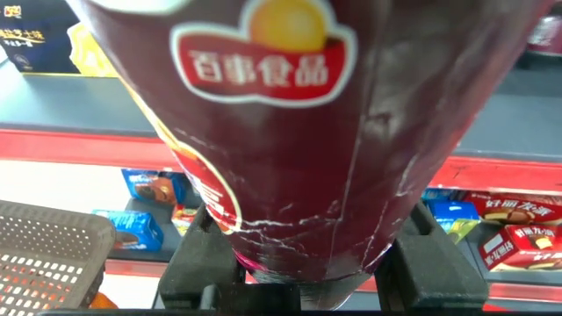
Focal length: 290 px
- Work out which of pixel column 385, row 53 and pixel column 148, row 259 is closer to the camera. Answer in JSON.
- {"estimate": "pixel column 385, row 53"}
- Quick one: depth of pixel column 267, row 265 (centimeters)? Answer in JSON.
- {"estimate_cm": 7.3}
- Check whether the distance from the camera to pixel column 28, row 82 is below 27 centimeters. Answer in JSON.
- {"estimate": false}
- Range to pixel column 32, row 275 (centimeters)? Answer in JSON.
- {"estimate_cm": 32.9}
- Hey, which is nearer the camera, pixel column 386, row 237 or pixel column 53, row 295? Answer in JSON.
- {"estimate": "pixel column 386, row 237"}
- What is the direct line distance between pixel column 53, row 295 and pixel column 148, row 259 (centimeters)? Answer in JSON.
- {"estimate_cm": 30.1}
